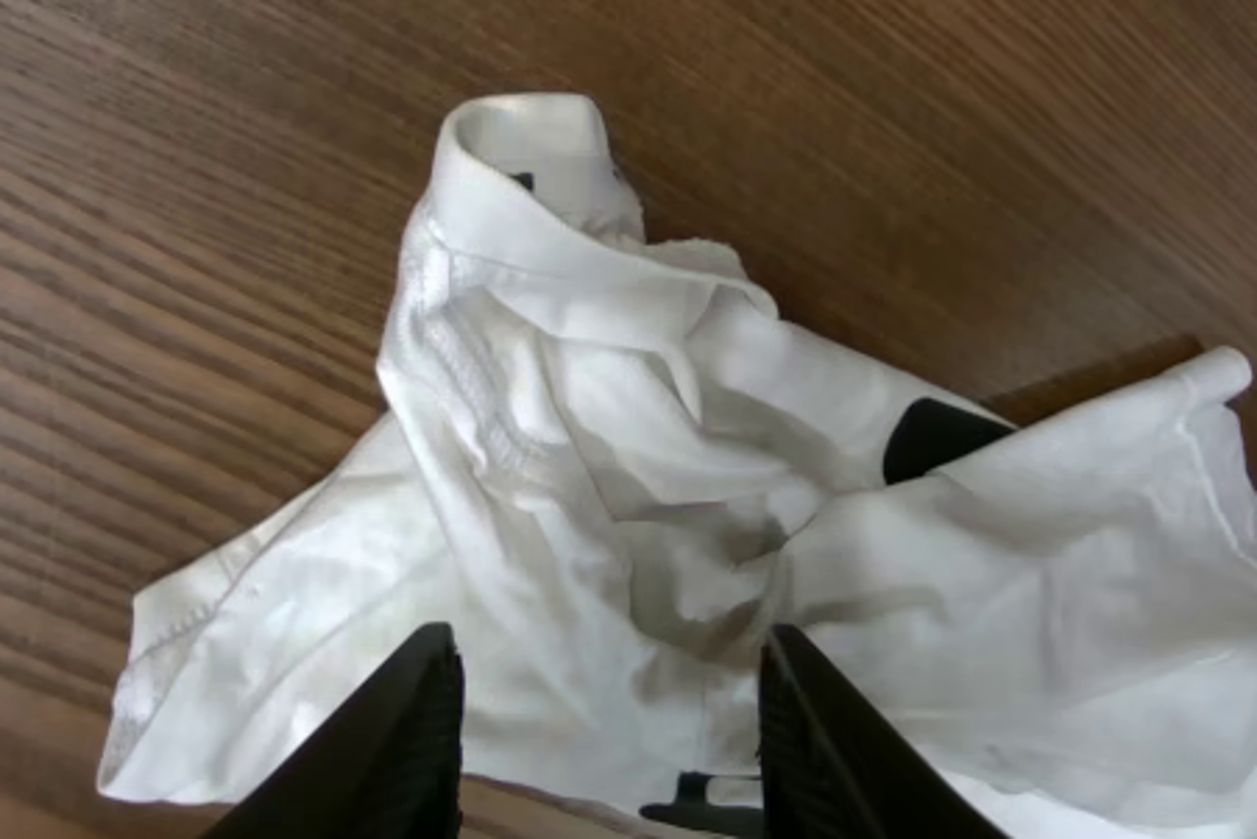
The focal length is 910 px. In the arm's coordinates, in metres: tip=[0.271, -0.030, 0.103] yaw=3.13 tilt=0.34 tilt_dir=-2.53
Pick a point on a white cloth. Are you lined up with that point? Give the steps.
White cloth: at (606, 500)
Going straight down, the gripper lands at: (488, 403)
Offset right in the image ≈ 0.026 m
Offset up in the image ≈ -0.028 m
Image right, in the arm's axes = (cos(yaw), sin(yaw)) = (cos(3.13), sin(3.13)) = (-1.000, 0.012)
Image up, in the arm's axes = (-sin(yaw), cos(yaw)) = (-0.012, -1.000)
Move = offset right × image right + offset up × image up = 0.026 × (-1.000, 0.012) + (-0.028) × (-0.012, -1.000) = (-0.026, 0.028) m
Target = tip + move = (0.271, -0.030) + (-0.026, 0.028) = (0.245, -0.002) m
Length of the move = √((-0.026)² + 0.028²) = 0.038 m
Lined up (within 0.02 m)? 0.038 ≥ 0.02, so no
